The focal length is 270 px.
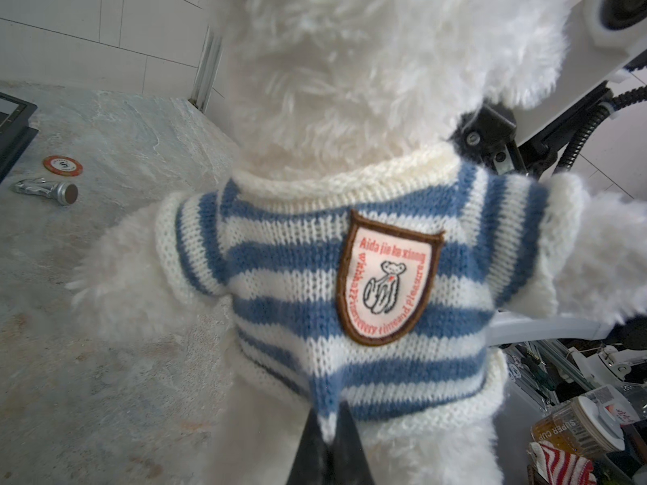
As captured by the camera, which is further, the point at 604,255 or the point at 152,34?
the point at 152,34

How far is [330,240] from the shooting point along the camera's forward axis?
0.280 ft

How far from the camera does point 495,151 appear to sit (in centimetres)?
17.4

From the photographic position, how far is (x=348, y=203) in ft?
0.276

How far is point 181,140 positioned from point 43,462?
561 mm

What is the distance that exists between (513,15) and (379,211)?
2.49 inches

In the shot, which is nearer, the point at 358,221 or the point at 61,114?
the point at 358,221

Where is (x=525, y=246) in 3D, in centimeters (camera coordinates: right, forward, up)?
(6.7, 8.8, -0.1)

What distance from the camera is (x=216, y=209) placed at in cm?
10.6

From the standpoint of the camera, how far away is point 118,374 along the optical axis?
0.891 feet

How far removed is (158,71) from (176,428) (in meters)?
0.736

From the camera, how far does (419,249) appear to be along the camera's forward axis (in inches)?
3.44

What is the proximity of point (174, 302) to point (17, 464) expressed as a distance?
9.21 inches

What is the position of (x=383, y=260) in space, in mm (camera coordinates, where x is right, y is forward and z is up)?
(19, 86, -6)

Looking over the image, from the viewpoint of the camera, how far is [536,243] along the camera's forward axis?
8.7 cm

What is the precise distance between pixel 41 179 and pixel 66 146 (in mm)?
86

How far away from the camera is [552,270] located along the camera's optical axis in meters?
0.088

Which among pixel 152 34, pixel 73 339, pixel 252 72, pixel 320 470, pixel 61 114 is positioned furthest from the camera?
pixel 152 34

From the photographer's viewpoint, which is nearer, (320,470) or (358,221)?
(320,470)

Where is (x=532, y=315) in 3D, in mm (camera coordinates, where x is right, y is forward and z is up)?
(77, 96, -25)

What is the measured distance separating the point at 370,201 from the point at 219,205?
0.190 ft

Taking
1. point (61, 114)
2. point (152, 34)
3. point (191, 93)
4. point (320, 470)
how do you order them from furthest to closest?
1. point (191, 93)
2. point (152, 34)
3. point (61, 114)
4. point (320, 470)

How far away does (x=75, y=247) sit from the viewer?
1.105ft
